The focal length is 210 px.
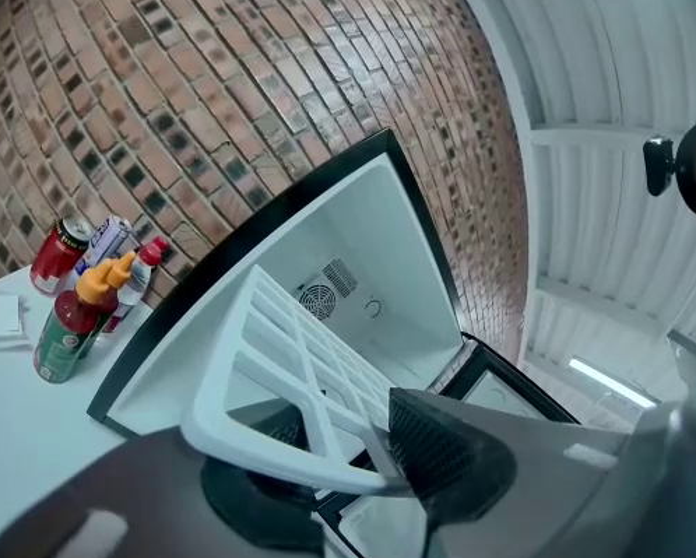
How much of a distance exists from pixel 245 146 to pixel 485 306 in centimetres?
140.4

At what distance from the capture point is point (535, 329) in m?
2.291

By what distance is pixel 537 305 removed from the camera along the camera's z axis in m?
2.044

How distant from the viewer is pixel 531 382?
0.934ft

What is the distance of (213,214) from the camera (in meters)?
0.417

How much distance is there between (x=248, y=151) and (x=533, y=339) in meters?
3.801

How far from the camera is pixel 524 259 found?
1.308 m

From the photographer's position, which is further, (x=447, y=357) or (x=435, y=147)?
(x=435, y=147)

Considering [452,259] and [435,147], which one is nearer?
[435,147]

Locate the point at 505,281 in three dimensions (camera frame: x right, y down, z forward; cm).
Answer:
(105.4, 0.6, 121.9)

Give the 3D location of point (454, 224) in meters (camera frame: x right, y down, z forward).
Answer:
(0.434, -0.227, 0.796)

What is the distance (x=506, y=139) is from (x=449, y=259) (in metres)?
0.748

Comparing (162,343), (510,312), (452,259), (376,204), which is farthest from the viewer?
(510,312)

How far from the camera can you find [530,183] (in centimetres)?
106.4

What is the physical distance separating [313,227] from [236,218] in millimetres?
198

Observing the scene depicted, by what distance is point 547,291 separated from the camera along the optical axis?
166.2 cm

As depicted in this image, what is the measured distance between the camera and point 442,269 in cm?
28.7

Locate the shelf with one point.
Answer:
[309, 372]
